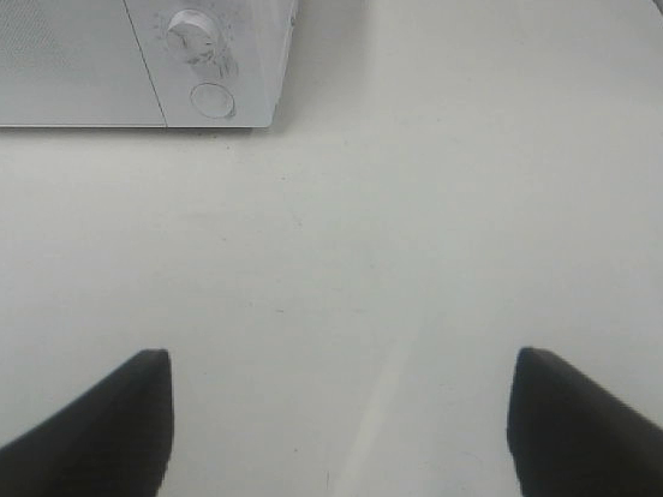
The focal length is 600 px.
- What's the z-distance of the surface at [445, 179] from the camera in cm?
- 49.0cm
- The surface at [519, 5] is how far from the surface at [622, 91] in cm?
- 16.8cm
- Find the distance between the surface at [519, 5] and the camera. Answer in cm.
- 64.9cm
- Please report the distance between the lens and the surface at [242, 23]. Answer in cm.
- 44.1cm
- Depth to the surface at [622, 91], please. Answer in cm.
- 55.0cm
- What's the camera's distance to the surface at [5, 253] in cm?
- 46.9cm
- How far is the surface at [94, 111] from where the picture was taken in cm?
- 51.8cm
